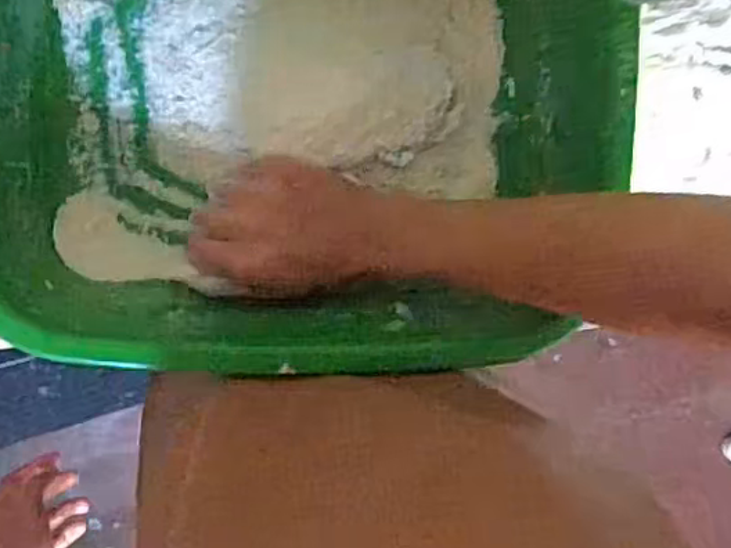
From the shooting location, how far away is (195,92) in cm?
52.2

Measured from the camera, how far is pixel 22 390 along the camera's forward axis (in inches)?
52.02

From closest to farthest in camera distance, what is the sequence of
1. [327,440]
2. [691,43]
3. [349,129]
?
1. [327,440]
2. [349,129]
3. [691,43]

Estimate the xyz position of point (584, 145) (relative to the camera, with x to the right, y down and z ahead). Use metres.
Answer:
(0.128, -0.077, 0.474)

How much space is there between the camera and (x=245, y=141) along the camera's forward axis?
0.506m

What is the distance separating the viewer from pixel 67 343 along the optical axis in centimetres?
41.8

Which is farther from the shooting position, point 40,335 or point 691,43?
point 691,43

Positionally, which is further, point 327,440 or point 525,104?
point 525,104

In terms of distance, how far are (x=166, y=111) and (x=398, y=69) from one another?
6.33 inches

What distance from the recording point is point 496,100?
1.813 ft

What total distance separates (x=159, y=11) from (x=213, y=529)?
1.150 feet

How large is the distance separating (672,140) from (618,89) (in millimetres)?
288

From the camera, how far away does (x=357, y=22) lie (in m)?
0.514

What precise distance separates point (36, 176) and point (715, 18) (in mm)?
568

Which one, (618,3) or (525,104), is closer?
(618,3)

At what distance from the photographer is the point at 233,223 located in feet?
1.619

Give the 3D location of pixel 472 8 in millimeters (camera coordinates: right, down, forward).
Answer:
(73, -187, 547)

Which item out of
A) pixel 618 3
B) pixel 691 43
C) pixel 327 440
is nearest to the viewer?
pixel 327 440

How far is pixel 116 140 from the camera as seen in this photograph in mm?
520

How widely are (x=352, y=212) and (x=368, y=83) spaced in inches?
3.68

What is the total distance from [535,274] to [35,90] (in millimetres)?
330

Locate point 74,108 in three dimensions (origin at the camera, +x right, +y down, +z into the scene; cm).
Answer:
(-20.2, -11.5, 51.2)

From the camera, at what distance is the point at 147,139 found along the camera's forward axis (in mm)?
521
